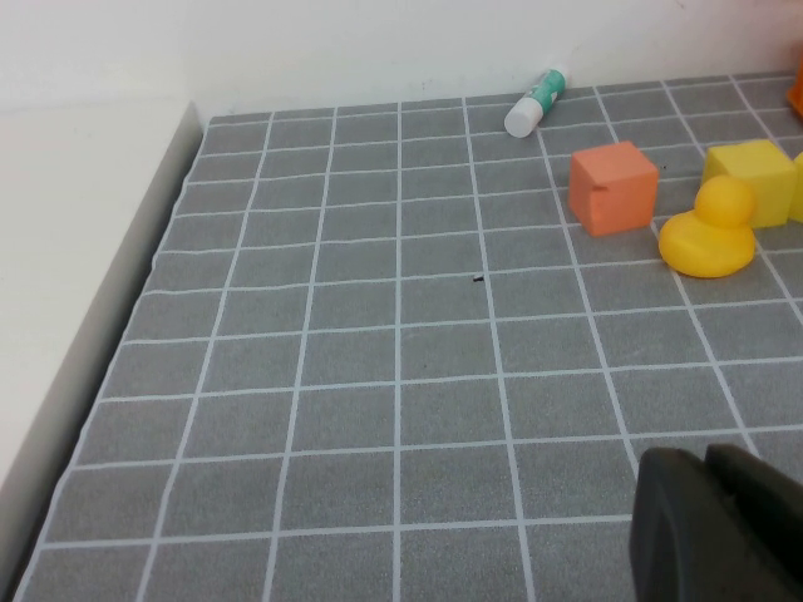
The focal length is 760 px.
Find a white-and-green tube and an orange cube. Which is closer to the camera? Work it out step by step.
White-and-green tube: pixel (537, 100), depth ≈ 57.7 cm
Orange cube: pixel (612, 190), depth ≈ 44.1 cm
Compare the depths: 44.1 < 57.7
Closer: orange cube
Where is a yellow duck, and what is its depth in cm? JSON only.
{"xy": [709, 228], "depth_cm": 41.3}
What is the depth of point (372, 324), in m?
0.42
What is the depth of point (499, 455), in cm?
34.1
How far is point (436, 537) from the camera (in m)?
0.31
